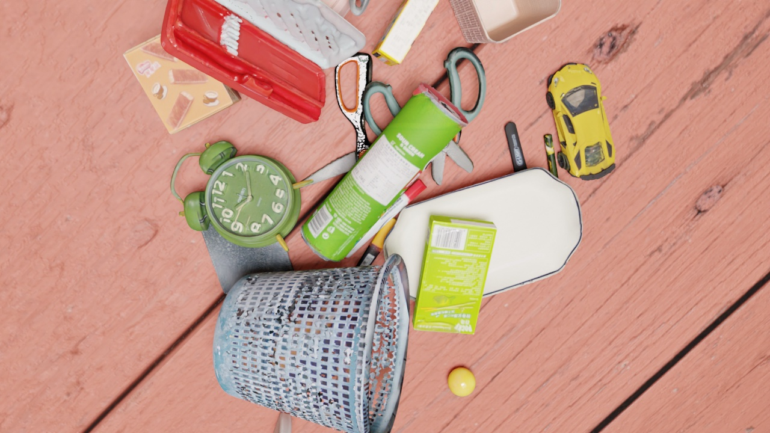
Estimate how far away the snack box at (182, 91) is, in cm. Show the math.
Edge pixels: (157, 35), (206, 118)
True size parallel to the image plane ≈ 10.8 cm
Size in the image = √((206 − 157)² + (118 − 35)²) = 96 px
Focal length ≈ 550 px
Distance from the camera = focal length × true size / size in the image = 550 × 10.8 / 96 = 61.9 cm
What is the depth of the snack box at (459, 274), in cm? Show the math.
Edge pixels: (464, 219), (445, 332)
True size parallel to the image plane ≈ 15.1 cm
Size in the image = √((464 − 445)² + (332 − 219)²) = 115 px
Distance from the camera = focal length × true size / size in the image = 550 × 15.1 / 115 = 72.2 cm
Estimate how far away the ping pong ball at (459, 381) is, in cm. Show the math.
Edge pixels: (461, 366), (461, 396)
True size parallel to the image plane ≈ 4.4 cm
Size in the image = 396 − 366 = 30 px
Distance from the camera = focal length × true size / size in the image = 550 × 4.4 / 30 = 80.7 cm
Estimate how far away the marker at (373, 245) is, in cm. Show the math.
Edge pixels: (393, 218), (363, 267)
True size parallel to the image plane ≈ 7.8 cm
Size in the image = √((393 − 363)² + (267 − 218)²) = 57 px
Distance from the camera = focal length × true size / size in the image = 550 × 7.8 / 57 = 75.3 cm
